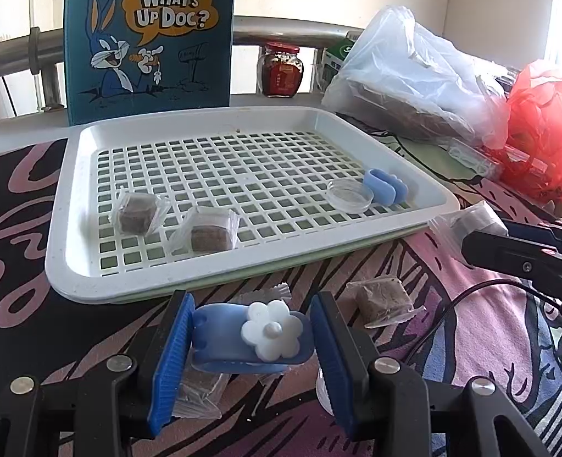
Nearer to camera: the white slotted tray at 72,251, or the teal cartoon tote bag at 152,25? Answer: white slotted tray
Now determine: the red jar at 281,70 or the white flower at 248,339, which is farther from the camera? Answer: red jar
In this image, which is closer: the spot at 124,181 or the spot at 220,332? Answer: spot at 220,332
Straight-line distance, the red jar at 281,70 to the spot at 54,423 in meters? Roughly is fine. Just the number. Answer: 0.61
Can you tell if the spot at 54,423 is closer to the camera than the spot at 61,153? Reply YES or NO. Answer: YES
